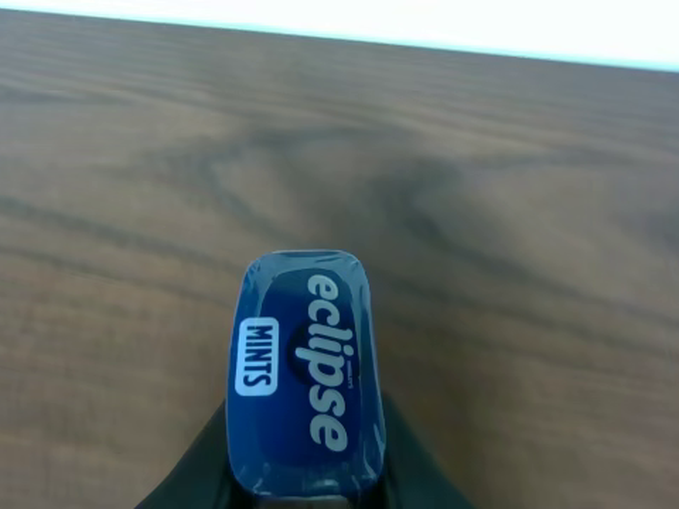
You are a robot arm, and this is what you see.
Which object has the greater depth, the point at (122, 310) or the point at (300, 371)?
the point at (122, 310)

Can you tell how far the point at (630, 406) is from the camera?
15.1 cm

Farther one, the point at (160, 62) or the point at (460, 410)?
the point at (160, 62)

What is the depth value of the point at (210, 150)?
19.6 cm

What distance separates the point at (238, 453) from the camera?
6.2 cm

